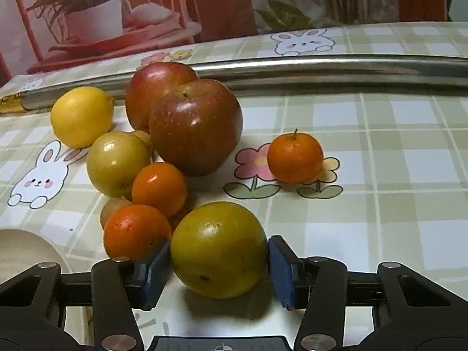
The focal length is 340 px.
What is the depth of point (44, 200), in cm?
26.7
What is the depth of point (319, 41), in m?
0.374
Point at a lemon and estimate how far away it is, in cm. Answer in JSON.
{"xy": [82, 112], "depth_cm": 28.3}
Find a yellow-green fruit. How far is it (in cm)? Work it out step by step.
Pixel: (117, 155)
Endpoints: (98, 190), (133, 133)
Size in pixels = sqrt((133 - 98)**2 + (190 - 133)**2) = 67 px
Actual size ~ 4.7 cm
Depth = focal length * actual size / size in pixels = 340 * 4.7 / 67 = 23.9 cm
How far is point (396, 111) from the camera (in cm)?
24.1
